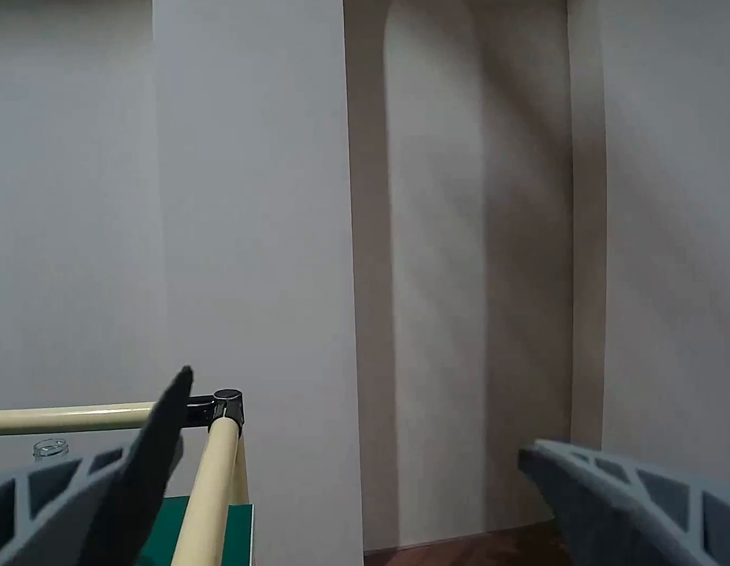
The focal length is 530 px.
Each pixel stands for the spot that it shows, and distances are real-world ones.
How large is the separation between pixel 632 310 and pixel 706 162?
0.562m

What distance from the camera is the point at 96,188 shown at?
1.444 m

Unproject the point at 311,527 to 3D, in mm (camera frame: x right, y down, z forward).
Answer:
(-154, 708, 1466)

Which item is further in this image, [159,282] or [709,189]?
[709,189]

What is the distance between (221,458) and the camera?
409 millimetres

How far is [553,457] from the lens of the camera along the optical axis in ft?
0.324

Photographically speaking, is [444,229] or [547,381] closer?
[444,229]

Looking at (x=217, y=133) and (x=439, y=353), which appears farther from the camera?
(x=439, y=353)

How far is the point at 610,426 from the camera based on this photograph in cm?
161.3

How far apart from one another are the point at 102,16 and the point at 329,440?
4.516ft

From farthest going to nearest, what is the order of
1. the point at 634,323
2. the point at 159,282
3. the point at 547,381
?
the point at 547,381 → the point at 634,323 → the point at 159,282

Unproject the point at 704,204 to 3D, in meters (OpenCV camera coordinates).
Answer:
(1.115, -0.260, 1.636)

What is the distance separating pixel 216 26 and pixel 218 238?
0.549 m

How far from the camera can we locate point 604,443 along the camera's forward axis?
1617 millimetres

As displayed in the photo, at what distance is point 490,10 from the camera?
165.4 centimetres

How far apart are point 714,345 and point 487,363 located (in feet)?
2.563

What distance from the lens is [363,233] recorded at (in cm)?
162.1

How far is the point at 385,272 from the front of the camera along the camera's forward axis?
1.645 m

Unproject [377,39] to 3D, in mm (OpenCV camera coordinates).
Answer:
(41, -752, 1589)

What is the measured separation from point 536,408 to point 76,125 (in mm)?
1711

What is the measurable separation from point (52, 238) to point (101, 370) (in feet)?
1.343

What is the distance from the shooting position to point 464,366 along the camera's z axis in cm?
172.4

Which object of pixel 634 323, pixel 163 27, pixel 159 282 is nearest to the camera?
pixel 163 27
